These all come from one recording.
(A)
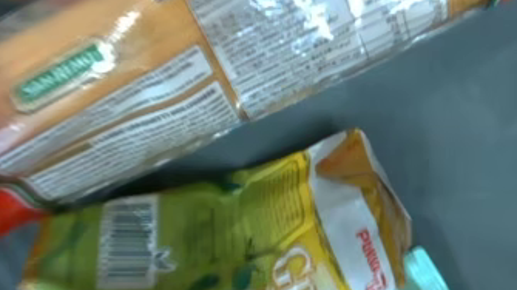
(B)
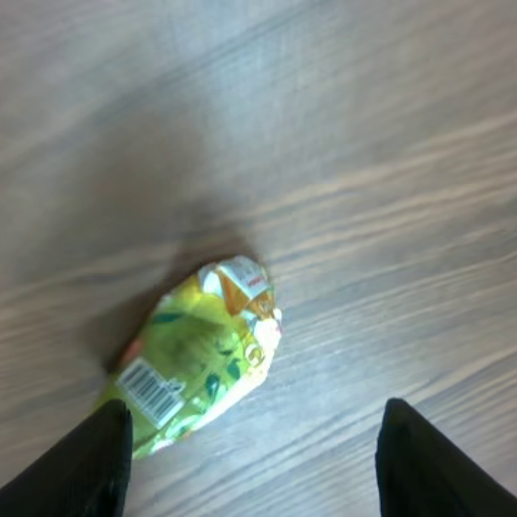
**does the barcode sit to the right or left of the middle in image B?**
Left

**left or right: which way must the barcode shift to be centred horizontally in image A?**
Right

